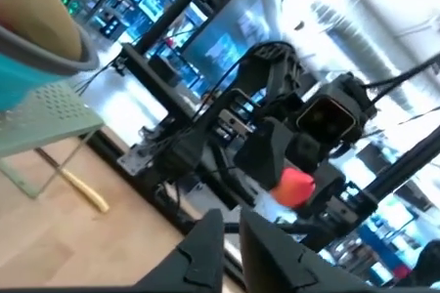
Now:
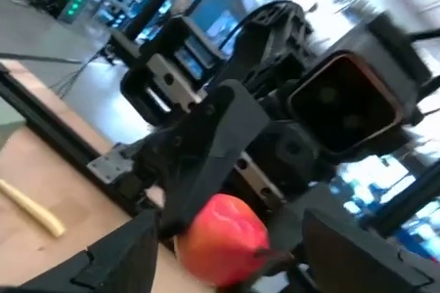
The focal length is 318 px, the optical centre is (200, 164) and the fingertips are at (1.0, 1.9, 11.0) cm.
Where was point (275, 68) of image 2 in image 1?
[282, 102]
